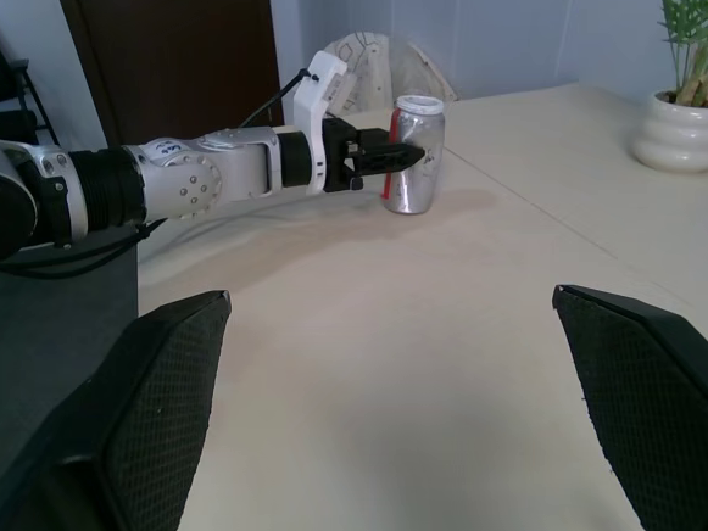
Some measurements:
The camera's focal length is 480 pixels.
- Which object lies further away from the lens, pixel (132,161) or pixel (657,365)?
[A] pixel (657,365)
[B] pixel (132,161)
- B
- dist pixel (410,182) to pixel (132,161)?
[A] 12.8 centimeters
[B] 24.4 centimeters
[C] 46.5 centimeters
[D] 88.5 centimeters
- B
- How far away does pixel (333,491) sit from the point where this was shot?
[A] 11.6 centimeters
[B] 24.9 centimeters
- B
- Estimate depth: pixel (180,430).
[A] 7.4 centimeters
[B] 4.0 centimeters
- A
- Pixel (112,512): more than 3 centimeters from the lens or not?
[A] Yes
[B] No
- A
